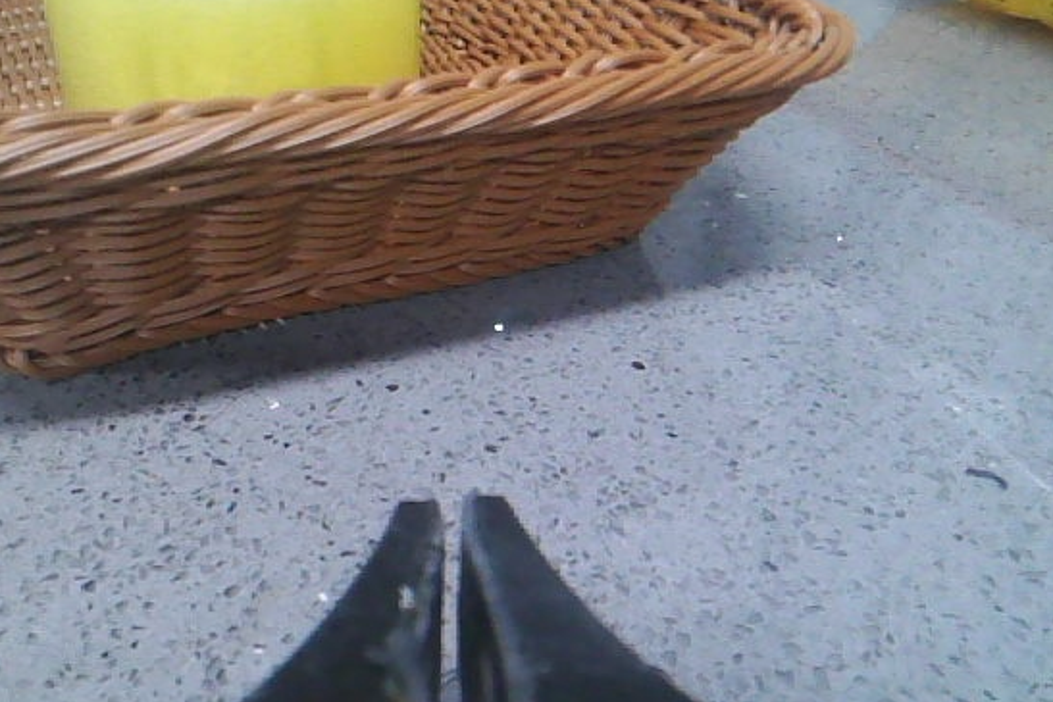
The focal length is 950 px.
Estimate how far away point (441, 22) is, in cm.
37.8
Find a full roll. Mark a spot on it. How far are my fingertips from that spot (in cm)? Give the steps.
Where the fingertips would meet: at (444, 612), depth ≈ 11.6 cm
Full roll: at (231, 4), depth ≈ 23.5 cm
Ahead = object depth - fingertip depth = 23.5 - 11.6 = 11.9 cm
Right of the fingertips ≈ -5.3 cm
Down from the fingertips ≈ -11.6 cm
Total distance = √(ahead² + right² + down²) = √(11.9² + (-5.3)² + (-11.6)²) = 17.4 cm
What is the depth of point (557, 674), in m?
0.073
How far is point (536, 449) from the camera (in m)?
0.199
